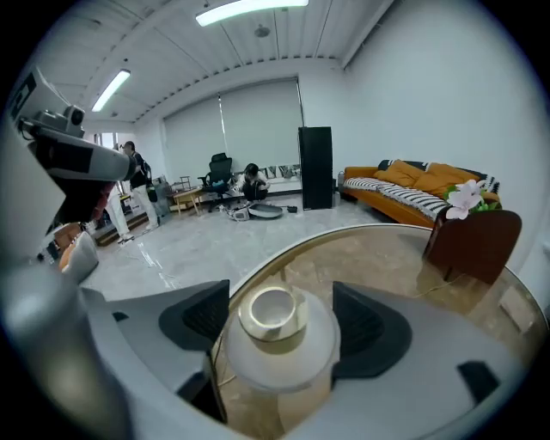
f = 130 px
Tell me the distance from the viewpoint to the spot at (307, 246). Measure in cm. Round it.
27 centimetres
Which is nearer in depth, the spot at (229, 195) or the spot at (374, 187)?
The spot at (374, 187)
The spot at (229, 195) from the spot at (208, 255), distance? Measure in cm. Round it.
209 centimetres
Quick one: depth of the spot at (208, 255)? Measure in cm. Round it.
110 centimetres
